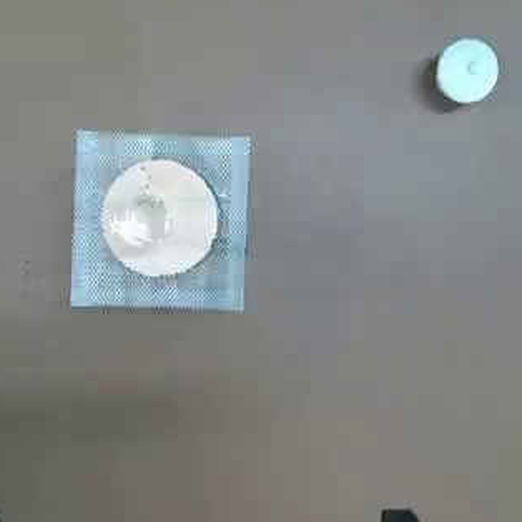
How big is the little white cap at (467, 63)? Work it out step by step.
Actual size ≈ 5.4 cm
Opposite edges: (467, 39), (467, 103)
Apparent size = 103 − 39 = 64 px
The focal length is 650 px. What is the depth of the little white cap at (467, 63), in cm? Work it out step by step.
Distance from the camera = focal length × actual size / apparent size = 650 × 5.4 / 64 = 54.8 cm
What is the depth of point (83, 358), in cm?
60.4
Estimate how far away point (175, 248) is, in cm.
46.1
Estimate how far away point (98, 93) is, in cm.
58.1
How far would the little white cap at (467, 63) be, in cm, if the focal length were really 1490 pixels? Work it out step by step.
Distance from the camera = focal length × actual size / apparent size = 1490 × 5.4 / 64 = 125.7 cm
